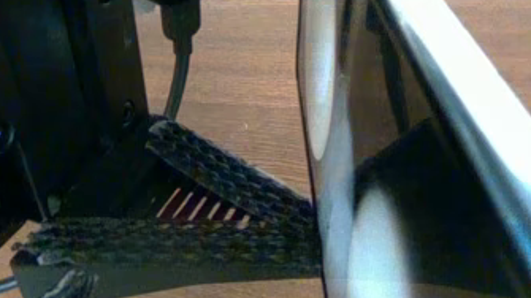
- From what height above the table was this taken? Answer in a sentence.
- It's 300 millimeters up.
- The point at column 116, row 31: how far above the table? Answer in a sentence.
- It's 220 millimeters up.
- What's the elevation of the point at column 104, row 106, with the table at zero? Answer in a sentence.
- It's 205 millimeters up.
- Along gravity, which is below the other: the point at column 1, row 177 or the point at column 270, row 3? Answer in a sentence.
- The point at column 270, row 3 is lower.
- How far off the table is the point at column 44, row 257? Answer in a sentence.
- It's 201 millimeters up.
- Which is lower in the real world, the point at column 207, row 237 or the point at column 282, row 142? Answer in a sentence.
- It's the point at column 282, row 142.
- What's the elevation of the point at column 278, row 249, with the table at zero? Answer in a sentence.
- It's 189 millimeters up.
